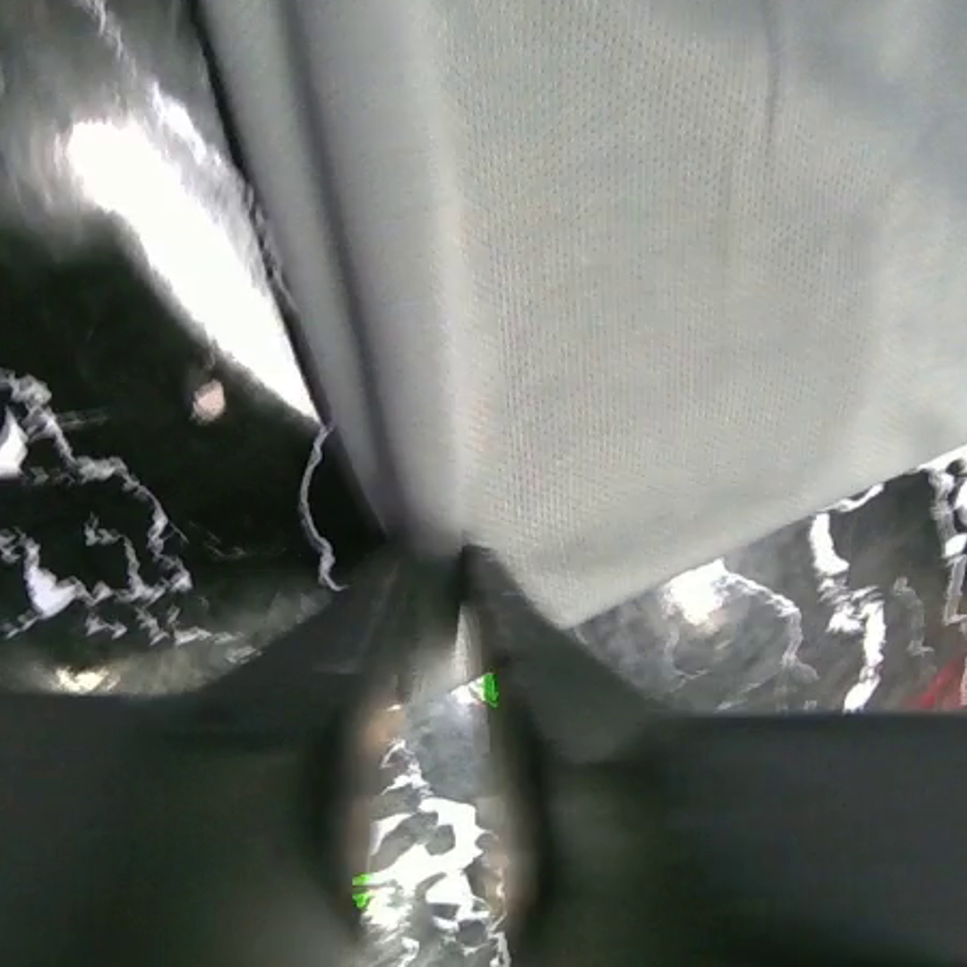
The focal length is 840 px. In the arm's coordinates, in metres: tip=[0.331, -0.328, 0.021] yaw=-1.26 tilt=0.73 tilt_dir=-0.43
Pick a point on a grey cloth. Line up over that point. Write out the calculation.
Grey cloth: at (680, 235)
Where the gripper would land: (430, 567)
Error right in the picture ≈ 0.048 m
Error up in the picture ≈ 0.056 m
Picture right, in the arm's axes = (cos(yaw), sin(yaw)) = (cos(-1.26), sin(-1.26)) = (0.306, -0.952)
Picture up, in the arm's axes = (-sin(yaw), cos(yaw)) = (0.952, 0.306)
Move = error right × picture right + error up × picture up = 0.048 × (0.306, -0.952) + 0.056 × (0.952, 0.306) = (0.068, -0.029) m
New position = tip + move = (0.331, -0.328) + (0.068, -0.029) = (0.399, -0.357) m
Distance to move = √(0.068² + (-0.029)²) = 0.074 m
Lined up already (within 0.02 m)? 0.074 ≥ 0.02, so no
